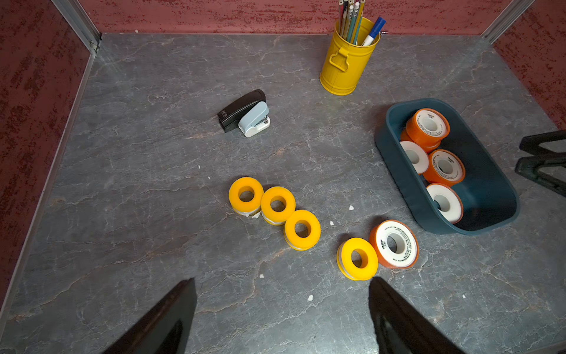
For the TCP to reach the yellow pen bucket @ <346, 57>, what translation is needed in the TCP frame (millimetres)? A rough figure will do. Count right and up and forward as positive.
[130, 106, 382]

